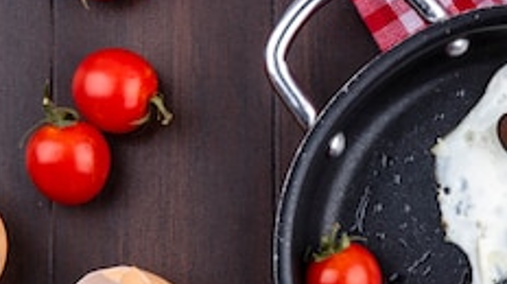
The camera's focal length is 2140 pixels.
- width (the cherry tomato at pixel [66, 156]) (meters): 0.027
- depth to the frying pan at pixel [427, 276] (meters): 0.700
